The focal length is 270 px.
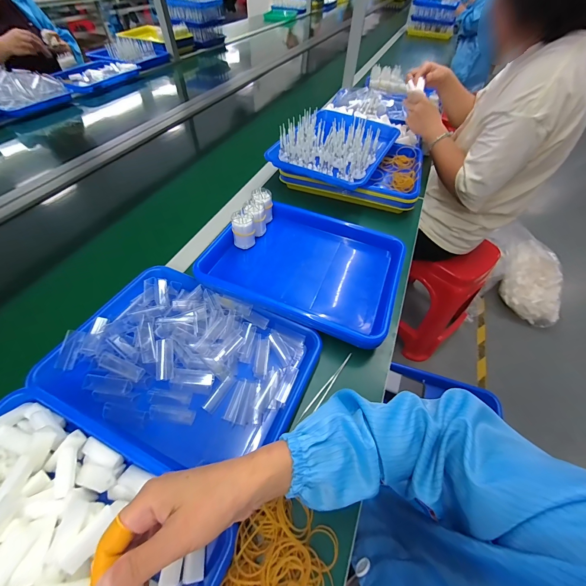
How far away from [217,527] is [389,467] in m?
0.159

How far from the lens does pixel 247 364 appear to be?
39.5 cm

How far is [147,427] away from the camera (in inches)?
13.19

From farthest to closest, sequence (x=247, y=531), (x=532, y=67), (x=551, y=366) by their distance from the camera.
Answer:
(x=551, y=366), (x=532, y=67), (x=247, y=531)

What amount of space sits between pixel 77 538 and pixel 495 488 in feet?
1.190

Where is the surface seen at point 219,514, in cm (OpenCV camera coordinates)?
(-5.4, 16.4, 20.1)

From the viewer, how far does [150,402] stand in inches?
13.87

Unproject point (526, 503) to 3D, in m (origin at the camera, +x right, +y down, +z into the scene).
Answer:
(0.164, 0.147, 0.191)

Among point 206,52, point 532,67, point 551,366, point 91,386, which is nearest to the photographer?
point 91,386

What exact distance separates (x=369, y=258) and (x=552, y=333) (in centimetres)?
140.4

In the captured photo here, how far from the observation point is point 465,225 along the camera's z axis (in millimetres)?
850

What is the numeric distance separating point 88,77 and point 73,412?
1.438 metres

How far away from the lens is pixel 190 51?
1.633 m

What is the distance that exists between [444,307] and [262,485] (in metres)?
1.048

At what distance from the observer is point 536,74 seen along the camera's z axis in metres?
0.577

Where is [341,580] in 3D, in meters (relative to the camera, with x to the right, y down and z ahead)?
(0.049, 0.290, 0.275)

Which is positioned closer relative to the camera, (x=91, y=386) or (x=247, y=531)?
(x=247, y=531)

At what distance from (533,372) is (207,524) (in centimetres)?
160.4

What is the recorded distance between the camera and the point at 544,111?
1.861 feet

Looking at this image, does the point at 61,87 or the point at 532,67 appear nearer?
the point at 532,67

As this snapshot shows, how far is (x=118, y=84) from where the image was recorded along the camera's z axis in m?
1.174

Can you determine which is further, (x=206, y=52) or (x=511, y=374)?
(x=206, y=52)

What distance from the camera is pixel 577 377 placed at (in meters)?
1.204
